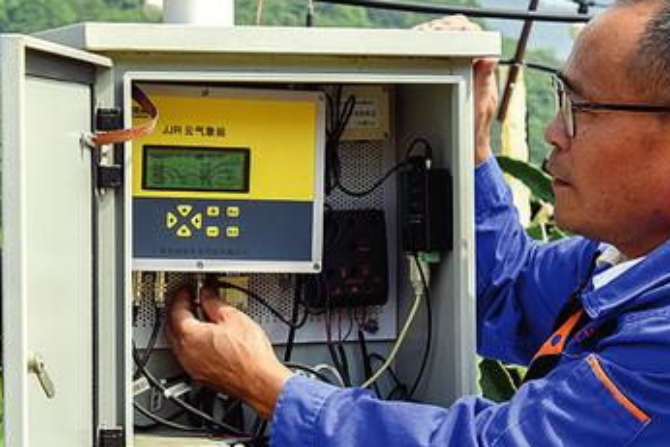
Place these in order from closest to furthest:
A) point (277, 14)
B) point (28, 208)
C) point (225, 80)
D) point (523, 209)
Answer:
point (28, 208) → point (225, 80) → point (523, 209) → point (277, 14)

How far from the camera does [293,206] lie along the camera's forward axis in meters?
2.62

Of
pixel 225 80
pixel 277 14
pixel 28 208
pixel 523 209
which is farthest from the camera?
pixel 277 14

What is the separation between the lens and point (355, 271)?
2.73m

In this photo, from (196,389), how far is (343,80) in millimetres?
602

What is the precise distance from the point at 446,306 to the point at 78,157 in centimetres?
70

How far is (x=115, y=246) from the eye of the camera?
240 centimetres

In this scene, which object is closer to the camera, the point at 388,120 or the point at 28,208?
the point at 28,208

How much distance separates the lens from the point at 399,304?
9.19ft

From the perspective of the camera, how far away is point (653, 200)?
222 centimetres

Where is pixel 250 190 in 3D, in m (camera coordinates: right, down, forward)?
(-0.14, -0.05, 2.59)

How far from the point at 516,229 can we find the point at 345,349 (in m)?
0.37

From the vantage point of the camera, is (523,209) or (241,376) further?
(523,209)

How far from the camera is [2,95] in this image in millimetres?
1942

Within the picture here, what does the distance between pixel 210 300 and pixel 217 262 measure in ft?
0.23

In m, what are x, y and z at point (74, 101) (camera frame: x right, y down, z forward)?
(-0.36, -0.17, 2.22)

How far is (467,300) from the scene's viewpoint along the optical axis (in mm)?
2566

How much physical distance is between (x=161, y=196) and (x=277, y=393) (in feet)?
1.47

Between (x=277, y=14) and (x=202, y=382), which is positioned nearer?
(x=202, y=382)

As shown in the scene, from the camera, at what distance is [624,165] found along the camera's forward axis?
86.6 inches

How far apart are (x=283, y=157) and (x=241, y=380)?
44cm

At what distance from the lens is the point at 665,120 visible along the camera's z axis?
2.15 m

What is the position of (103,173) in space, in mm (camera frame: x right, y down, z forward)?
(-346, -75, 2378)
